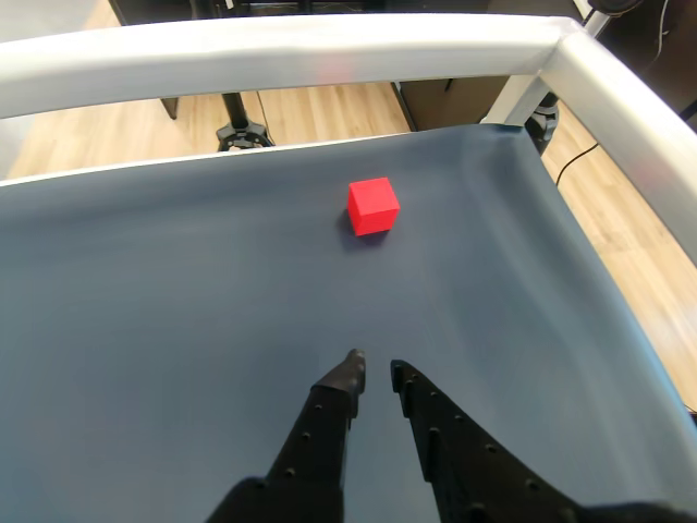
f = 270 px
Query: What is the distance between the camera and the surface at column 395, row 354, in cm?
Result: 21.6
